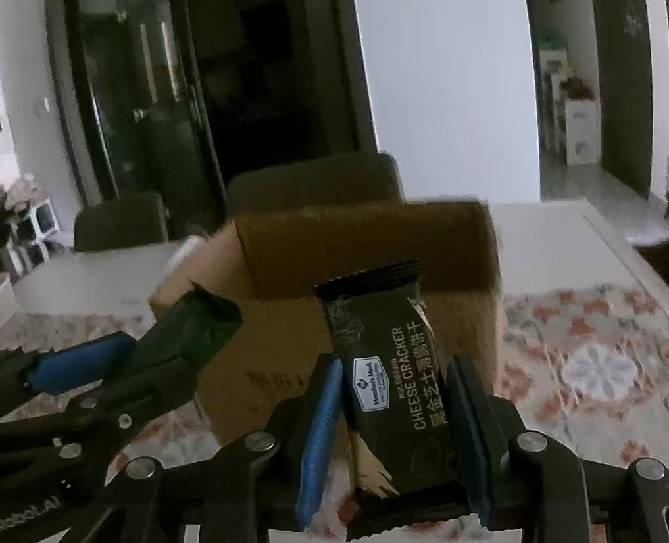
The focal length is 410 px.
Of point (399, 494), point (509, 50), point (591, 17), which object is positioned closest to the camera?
point (399, 494)

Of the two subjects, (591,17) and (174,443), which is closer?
(174,443)

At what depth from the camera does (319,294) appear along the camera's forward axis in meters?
0.146

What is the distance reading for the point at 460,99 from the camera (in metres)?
1.279

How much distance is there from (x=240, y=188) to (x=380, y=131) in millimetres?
752

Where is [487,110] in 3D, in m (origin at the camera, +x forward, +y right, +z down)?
(1.277, 0.529, -0.573)

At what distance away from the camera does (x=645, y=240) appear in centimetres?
177.5

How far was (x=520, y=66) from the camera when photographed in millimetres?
1175

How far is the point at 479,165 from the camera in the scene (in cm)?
138.2

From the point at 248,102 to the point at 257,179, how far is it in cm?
98.2

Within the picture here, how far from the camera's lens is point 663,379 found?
0.261m

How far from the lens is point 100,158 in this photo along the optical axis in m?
1.808

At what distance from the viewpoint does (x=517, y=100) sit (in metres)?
1.233

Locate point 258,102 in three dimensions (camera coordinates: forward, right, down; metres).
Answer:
(1.616, -0.345, -0.716)

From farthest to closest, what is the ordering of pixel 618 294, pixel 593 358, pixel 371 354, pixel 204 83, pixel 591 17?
pixel 591 17, pixel 204 83, pixel 618 294, pixel 593 358, pixel 371 354

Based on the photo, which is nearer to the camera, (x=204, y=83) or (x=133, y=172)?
(x=204, y=83)

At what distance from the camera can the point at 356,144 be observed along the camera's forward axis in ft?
4.925

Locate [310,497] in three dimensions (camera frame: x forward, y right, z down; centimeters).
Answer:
(7.2, -0.6, 4.5)

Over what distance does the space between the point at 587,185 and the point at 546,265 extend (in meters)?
2.821

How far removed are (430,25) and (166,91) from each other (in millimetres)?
1175

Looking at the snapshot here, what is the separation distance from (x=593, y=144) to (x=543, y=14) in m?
1.678

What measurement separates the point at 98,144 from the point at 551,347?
7.074 ft

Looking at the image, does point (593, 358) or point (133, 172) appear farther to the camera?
point (133, 172)
